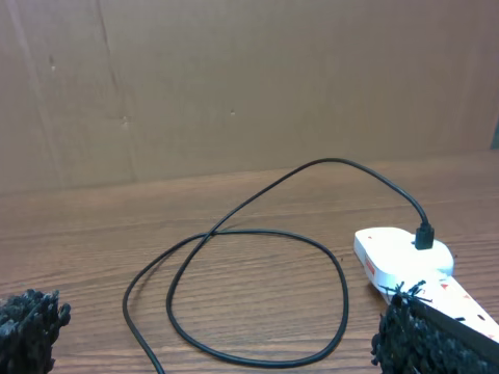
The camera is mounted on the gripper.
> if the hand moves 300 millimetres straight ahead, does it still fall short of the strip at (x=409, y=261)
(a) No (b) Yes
a
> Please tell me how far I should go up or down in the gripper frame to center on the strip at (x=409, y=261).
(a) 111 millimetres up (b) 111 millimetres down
b
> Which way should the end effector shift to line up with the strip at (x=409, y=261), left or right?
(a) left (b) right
b
